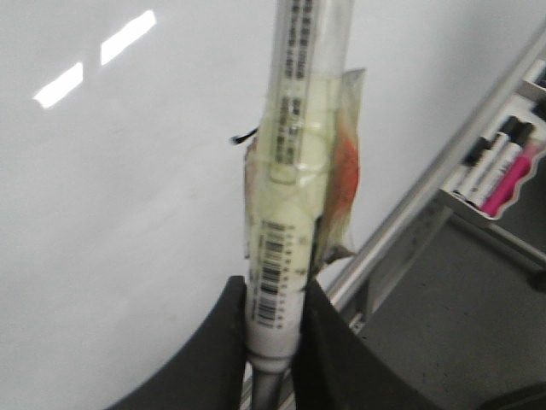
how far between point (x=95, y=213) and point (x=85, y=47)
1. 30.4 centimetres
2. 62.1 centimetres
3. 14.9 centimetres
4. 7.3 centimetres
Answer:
4.
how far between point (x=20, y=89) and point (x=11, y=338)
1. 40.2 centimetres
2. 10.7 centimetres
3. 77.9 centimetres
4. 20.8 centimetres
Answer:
2.
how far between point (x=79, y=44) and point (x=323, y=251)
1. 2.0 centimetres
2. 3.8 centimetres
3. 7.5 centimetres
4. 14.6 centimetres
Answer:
4.
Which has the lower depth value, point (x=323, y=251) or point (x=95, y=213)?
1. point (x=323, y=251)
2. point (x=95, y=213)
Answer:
1.
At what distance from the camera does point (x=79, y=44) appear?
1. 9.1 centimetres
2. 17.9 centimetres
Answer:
2.
